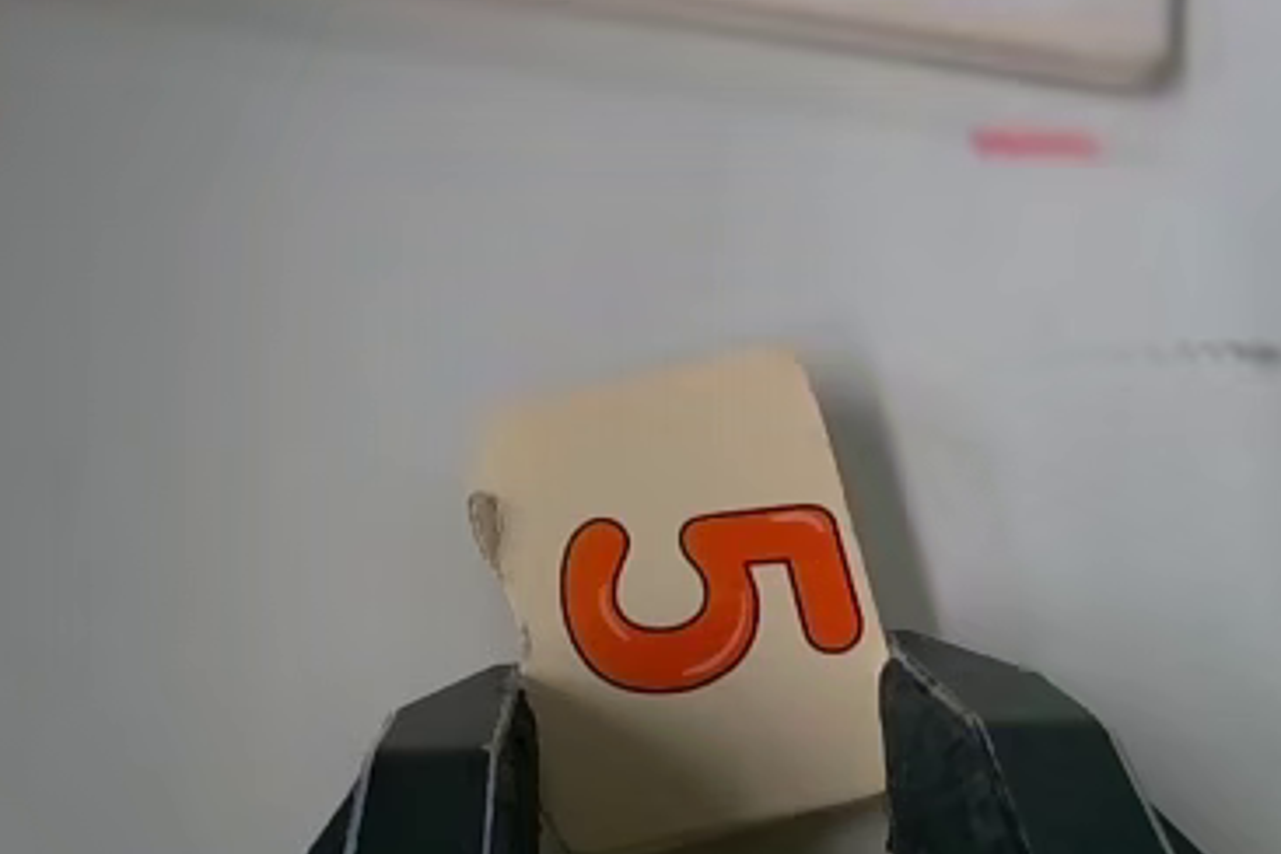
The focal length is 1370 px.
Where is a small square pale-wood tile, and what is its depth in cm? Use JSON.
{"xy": [677, 603], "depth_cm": 10.1}
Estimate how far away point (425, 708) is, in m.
0.094
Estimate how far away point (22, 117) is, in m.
0.124
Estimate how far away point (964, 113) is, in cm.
12.3
